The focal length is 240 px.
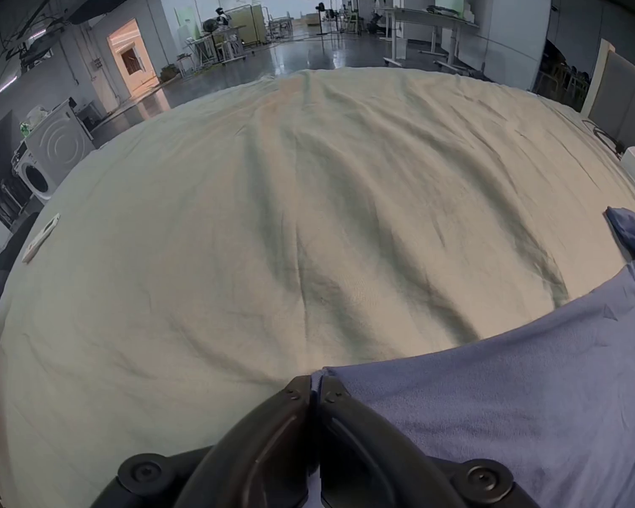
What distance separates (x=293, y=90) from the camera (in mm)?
417

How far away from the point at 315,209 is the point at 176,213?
153 mm

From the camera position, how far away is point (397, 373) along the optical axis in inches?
4.83

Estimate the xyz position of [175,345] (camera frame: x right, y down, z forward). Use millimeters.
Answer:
(-105, 64, 147)

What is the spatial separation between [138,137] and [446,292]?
716 mm

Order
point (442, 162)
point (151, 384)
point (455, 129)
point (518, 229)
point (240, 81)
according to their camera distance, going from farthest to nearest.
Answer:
1. point (240, 81)
2. point (455, 129)
3. point (442, 162)
4. point (518, 229)
5. point (151, 384)

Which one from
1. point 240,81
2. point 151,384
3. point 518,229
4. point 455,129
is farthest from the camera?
point 240,81

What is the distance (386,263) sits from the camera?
0.16 meters

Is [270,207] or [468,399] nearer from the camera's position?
[468,399]

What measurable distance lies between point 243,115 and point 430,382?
0.45 metres

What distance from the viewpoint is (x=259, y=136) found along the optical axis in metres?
0.30

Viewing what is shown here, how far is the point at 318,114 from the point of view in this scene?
321mm

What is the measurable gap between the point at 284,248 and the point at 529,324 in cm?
19.3

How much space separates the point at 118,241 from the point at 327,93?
0.41 metres

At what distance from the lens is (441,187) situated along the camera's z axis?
205 millimetres

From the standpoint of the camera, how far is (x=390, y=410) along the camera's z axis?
112mm

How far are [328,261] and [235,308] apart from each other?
0.07 metres

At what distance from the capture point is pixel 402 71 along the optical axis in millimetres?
471

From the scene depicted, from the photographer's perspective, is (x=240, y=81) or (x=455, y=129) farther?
(x=240, y=81)

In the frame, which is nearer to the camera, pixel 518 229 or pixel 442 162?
pixel 518 229

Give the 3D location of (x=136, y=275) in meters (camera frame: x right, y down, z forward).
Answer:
(-0.177, 0.017, 0.190)

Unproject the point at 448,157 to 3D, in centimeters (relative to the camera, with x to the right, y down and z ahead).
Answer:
(14.7, -11.3, 23.4)

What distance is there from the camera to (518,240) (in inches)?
6.41
